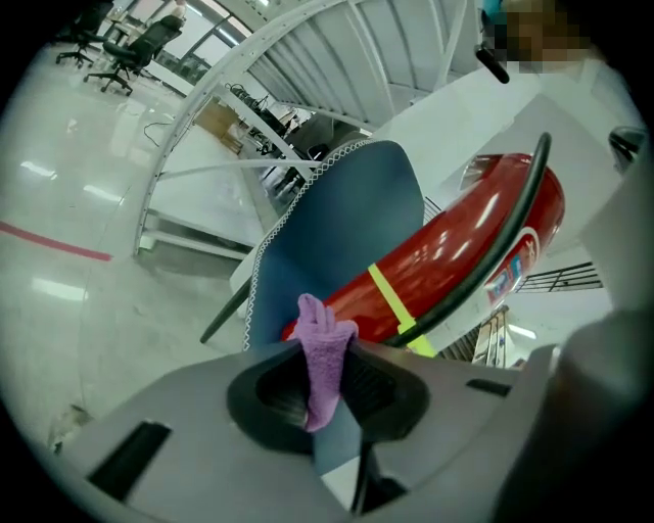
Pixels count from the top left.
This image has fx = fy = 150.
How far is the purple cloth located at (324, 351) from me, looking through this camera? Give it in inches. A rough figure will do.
4 inches
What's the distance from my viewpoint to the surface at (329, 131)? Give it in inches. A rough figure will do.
41 inches
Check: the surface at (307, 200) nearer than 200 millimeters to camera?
no
